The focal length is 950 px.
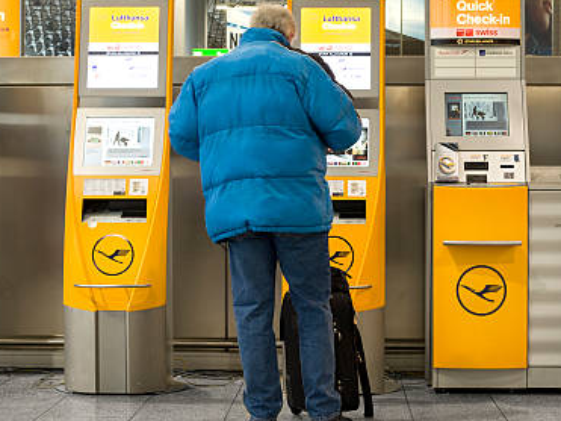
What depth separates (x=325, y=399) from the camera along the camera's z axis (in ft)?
11.5

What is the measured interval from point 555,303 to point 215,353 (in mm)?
1789

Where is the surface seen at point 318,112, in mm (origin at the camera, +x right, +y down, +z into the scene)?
(136, -350, 3405)

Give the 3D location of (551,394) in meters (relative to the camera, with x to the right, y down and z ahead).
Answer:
(1.25, 0.85, 4.41)

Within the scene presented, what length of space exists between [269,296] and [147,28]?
5.45ft

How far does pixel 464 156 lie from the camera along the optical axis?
4.43m

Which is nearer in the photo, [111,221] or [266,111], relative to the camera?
[266,111]

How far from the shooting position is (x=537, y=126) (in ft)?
16.4

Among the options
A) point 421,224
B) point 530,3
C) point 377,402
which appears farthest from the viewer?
point 530,3

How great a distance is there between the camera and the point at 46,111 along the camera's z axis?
16.9 feet

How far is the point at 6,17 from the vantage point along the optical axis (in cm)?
656

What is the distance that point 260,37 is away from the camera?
3.56 metres

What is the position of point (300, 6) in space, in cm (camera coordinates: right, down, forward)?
(9, -97, 451)

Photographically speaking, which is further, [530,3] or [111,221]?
[530,3]

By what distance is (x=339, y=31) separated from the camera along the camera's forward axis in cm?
446

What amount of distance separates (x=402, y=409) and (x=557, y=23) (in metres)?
2.95

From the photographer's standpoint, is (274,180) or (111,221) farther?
(111,221)

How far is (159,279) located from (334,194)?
2.95ft

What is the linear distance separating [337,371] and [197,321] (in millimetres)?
1526

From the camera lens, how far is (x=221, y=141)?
3.45 metres

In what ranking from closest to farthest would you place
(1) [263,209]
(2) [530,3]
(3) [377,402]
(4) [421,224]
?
1. (1) [263,209]
2. (3) [377,402]
3. (4) [421,224]
4. (2) [530,3]

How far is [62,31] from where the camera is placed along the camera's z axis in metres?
23.0

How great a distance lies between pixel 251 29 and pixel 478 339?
182cm
